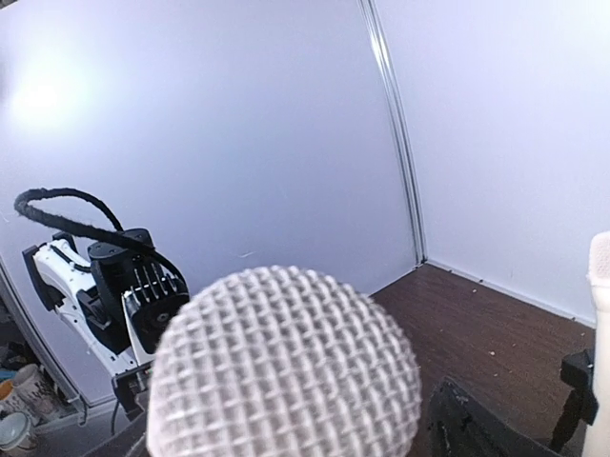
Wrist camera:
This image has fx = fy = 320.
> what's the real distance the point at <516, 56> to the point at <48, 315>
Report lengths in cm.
Around 108.5 centimeters
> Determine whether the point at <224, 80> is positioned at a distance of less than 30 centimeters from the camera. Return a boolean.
False
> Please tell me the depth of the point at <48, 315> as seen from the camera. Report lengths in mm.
Around 521 millimeters
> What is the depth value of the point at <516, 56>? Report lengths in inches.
Around 18.3 inches
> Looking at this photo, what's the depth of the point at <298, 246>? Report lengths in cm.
Around 76.3 centimeters
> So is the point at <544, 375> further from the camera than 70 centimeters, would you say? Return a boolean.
False
